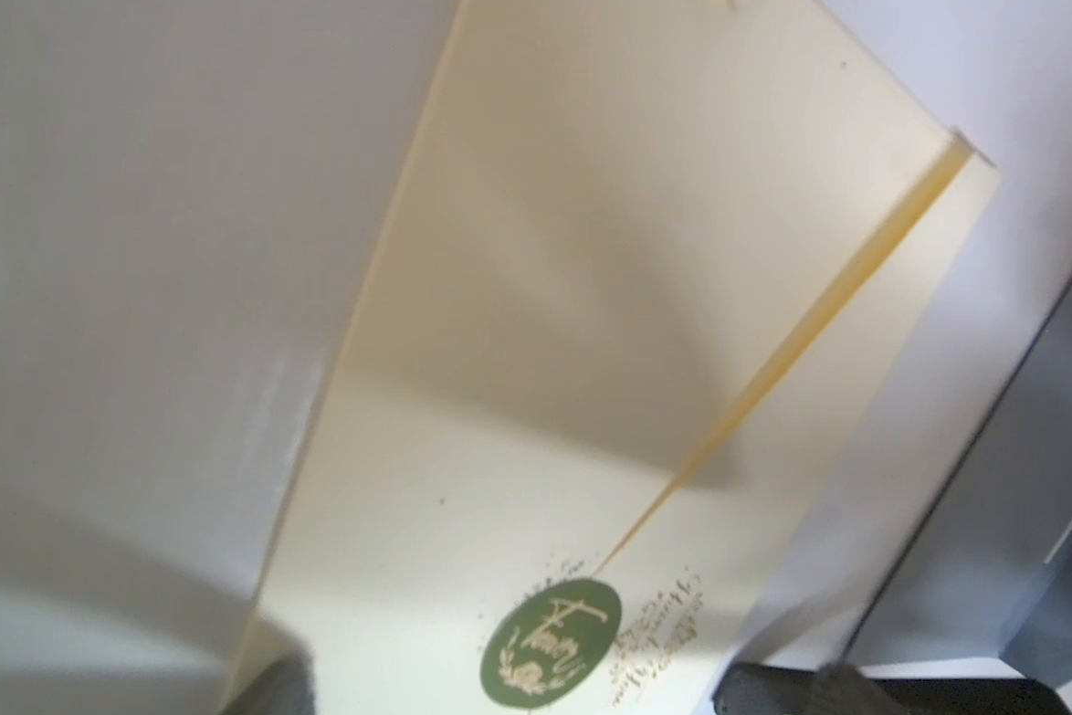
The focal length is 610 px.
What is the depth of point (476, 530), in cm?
10.2
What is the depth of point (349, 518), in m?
0.091
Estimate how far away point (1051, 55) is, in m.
0.114
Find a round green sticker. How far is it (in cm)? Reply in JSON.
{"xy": [549, 645], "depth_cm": 12.0}
